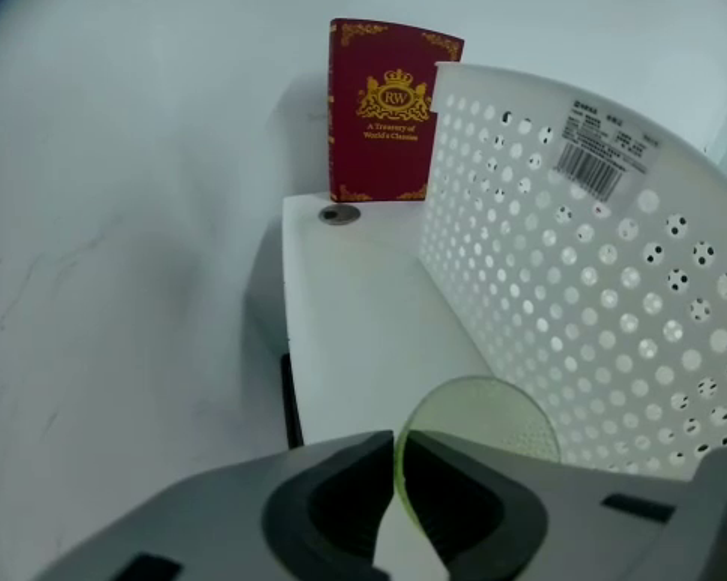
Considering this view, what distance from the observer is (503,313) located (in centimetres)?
15.6

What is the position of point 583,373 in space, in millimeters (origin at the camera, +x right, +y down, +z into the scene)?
(128, 45, 90)

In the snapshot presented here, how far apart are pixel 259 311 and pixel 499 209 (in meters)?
0.694

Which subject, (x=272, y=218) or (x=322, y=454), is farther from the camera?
(x=272, y=218)

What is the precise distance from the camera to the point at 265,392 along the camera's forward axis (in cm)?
63.3

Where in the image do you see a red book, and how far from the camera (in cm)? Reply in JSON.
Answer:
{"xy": [386, 114], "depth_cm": 29.7}

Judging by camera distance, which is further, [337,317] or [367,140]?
[367,140]

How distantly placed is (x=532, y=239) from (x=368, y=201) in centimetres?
34.2

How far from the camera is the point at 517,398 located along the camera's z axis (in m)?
0.100

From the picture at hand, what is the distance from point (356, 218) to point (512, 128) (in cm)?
28.5

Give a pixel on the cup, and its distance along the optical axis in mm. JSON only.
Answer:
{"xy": [493, 418], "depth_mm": 101}

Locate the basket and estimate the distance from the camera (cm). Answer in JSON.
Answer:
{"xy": [592, 270], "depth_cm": 8.1}

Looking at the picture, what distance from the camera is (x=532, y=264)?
121 mm

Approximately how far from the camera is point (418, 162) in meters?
0.364

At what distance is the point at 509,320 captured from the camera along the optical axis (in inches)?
5.92

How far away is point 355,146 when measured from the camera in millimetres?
335

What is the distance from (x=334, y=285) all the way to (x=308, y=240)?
0.105 meters

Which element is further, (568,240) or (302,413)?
(302,413)

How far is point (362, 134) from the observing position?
32.0 centimetres

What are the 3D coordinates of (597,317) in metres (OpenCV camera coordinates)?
(0.120, 0.010, 0.081)
